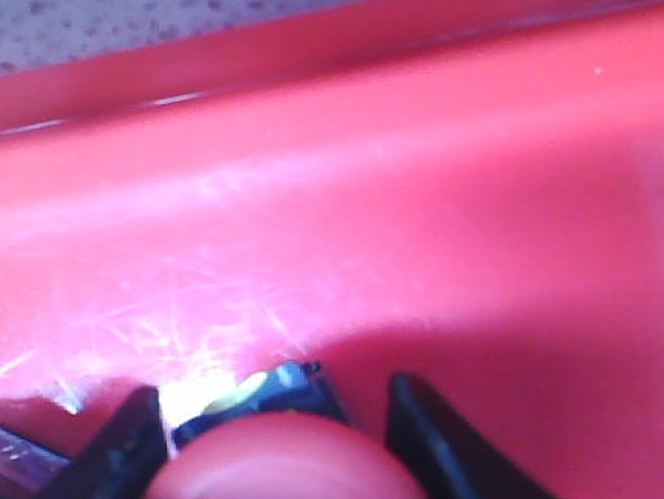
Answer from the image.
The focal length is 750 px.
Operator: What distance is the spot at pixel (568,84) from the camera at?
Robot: 16.6 cm
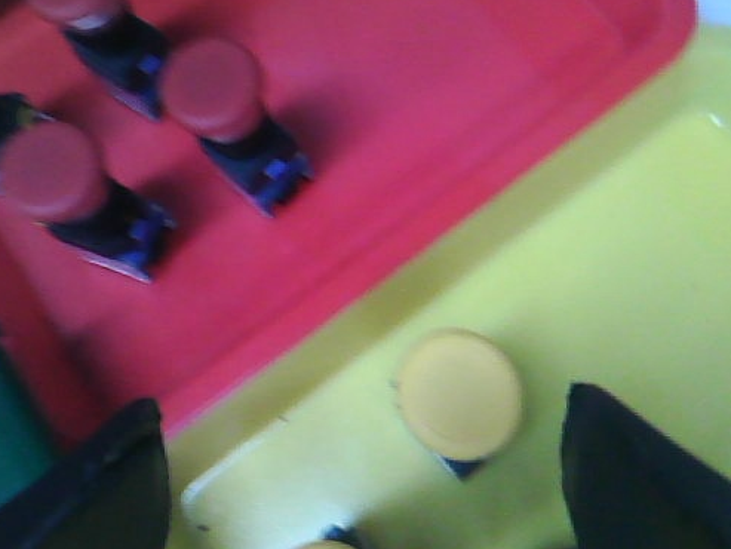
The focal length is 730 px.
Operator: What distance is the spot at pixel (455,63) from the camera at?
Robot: 34.2 cm
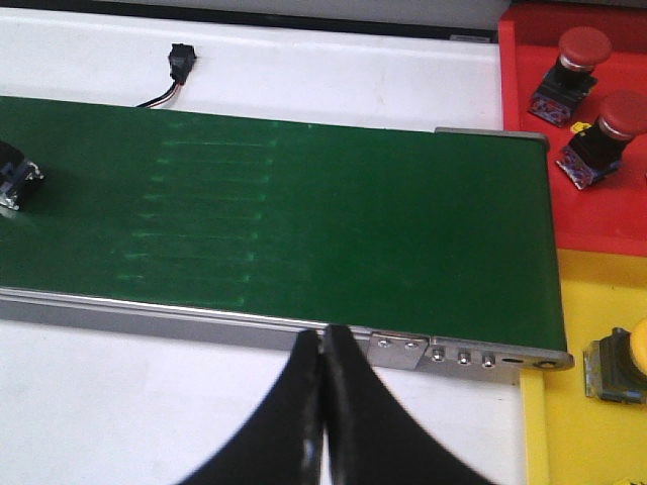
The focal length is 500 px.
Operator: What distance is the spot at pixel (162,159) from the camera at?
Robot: 34.9 cm
